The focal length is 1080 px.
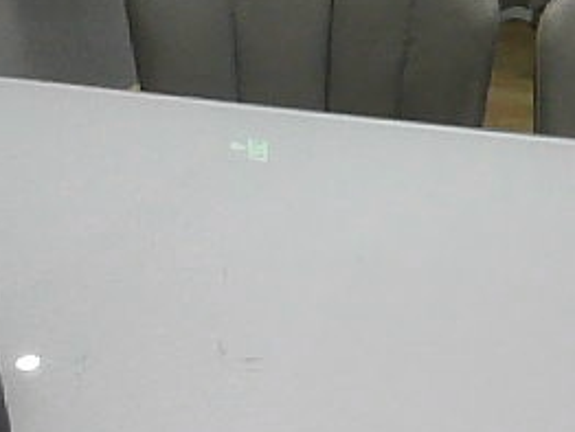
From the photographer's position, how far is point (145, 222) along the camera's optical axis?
2.504ft

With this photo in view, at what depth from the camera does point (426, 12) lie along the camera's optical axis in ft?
4.36

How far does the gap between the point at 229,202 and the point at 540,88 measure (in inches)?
22.18

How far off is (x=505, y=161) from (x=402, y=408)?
1.163 ft

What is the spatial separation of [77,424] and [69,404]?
2.0cm

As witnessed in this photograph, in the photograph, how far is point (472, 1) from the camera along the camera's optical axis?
1.27 metres

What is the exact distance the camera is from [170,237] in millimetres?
740

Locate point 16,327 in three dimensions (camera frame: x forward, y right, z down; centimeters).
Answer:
(63.6, -15.3, 6.5)

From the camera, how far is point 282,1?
1.44 m

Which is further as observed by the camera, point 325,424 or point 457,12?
point 457,12

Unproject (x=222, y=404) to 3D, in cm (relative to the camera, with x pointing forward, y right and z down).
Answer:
(55.7, -3.3, 9.7)

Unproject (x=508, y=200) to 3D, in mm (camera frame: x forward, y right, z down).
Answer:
(778, 160, -12)

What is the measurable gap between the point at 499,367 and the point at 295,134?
1.260 ft

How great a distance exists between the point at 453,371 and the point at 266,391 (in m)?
0.10

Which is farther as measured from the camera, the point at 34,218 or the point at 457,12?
the point at 457,12

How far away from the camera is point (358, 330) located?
0.62 m

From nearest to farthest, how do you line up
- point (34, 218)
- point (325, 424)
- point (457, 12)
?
point (325, 424)
point (34, 218)
point (457, 12)

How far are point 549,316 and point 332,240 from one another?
167mm

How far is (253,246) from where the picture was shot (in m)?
0.72

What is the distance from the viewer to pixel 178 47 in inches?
56.05

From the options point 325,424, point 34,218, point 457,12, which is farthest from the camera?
point 457,12

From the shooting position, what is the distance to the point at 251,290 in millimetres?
667
